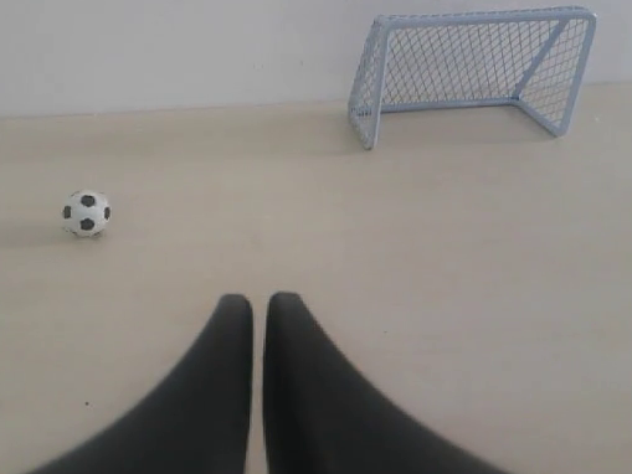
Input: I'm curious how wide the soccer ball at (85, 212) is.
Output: around 3.5 cm
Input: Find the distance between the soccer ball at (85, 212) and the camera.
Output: around 47.1 cm
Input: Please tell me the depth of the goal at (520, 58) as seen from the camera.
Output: around 67.6 cm
